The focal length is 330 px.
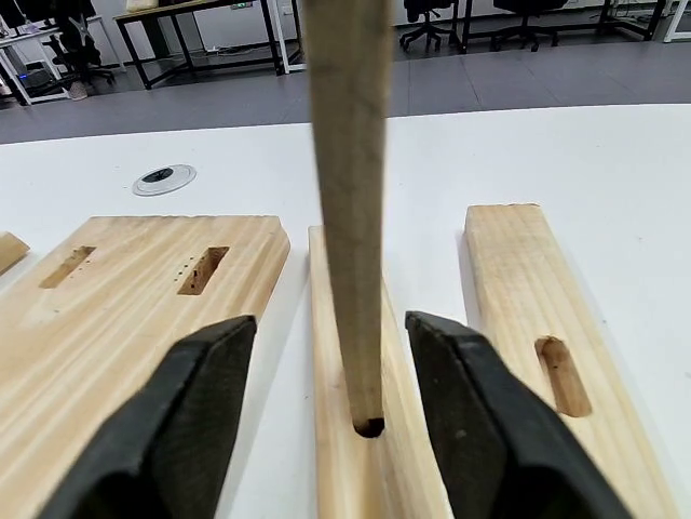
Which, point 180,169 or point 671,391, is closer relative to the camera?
point 671,391

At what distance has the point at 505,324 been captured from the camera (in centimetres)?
13.3

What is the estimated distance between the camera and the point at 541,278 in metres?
0.15

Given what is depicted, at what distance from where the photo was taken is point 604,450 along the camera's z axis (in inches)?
3.84

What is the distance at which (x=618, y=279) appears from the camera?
0.16 m

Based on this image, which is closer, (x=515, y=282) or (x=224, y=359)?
(x=224, y=359)

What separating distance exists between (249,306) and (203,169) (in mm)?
217

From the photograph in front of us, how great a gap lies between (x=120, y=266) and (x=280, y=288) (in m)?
0.08

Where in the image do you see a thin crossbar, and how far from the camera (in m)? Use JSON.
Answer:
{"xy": [351, 215], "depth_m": 0.049}

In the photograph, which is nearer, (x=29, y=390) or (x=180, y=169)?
(x=29, y=390)

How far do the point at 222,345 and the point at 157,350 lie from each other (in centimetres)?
7.3

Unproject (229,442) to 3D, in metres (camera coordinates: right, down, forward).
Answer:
(-0.025, 0.035, 0.076)

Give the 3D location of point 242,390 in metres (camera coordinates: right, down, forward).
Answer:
(-0.025, 0.026, 0.085)

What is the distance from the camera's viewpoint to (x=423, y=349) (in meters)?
0.08

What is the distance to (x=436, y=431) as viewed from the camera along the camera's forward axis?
7.6 cm

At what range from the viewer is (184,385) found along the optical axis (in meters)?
0.06

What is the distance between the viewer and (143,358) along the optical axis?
12.9cm

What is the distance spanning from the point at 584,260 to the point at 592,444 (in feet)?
0.36
